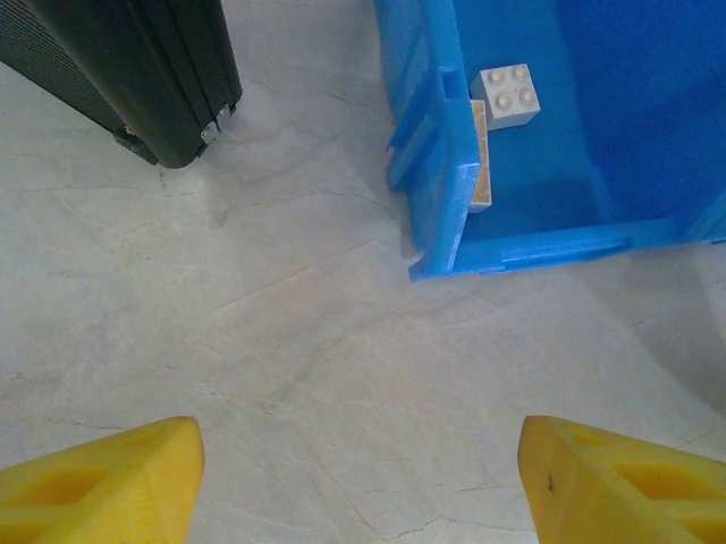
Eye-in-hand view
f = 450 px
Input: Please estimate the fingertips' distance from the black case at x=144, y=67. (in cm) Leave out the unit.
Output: 15.1
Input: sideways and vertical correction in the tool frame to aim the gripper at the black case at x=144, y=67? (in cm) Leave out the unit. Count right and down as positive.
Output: -7.8, -6.9
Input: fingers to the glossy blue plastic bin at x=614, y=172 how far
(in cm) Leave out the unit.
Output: 25.7
